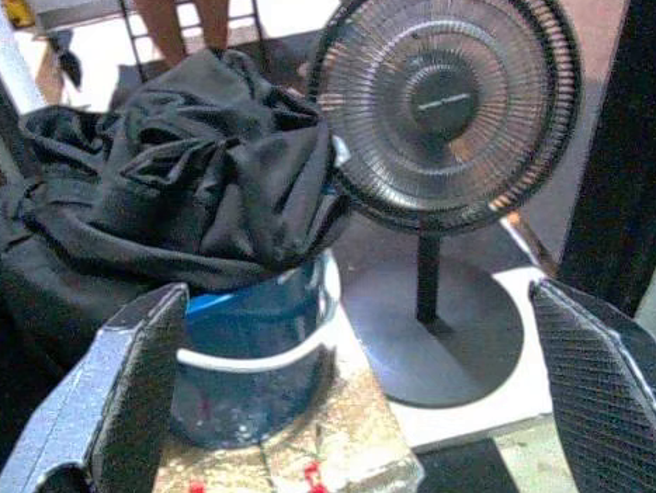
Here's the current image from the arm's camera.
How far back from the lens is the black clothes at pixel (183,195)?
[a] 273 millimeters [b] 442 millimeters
b
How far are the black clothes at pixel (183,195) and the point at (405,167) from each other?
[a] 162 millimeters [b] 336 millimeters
b
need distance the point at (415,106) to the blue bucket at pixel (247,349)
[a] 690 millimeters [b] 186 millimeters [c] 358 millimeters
c
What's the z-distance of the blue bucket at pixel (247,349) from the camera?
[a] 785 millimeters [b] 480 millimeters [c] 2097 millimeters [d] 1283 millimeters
b
